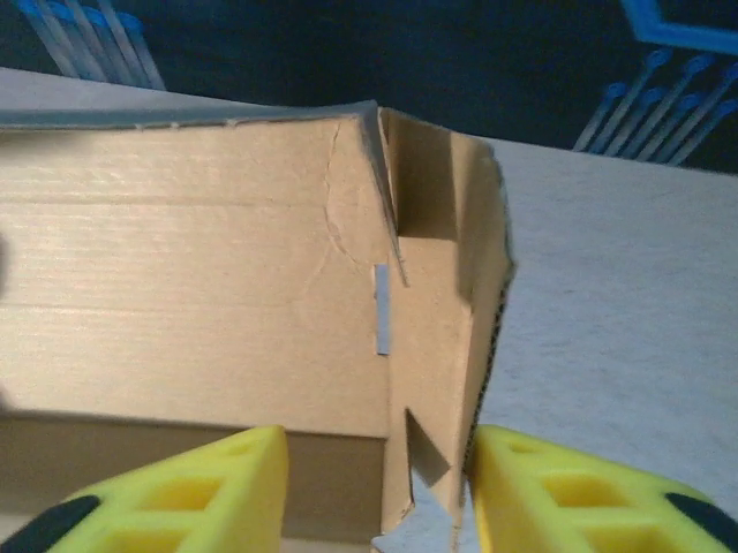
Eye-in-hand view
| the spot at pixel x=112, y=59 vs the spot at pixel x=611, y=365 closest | spot at pixel x=611, y=365 |
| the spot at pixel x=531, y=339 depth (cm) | 42.1 |
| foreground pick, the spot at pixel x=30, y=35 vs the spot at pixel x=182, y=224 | spot at pixel x=182, y=224 |
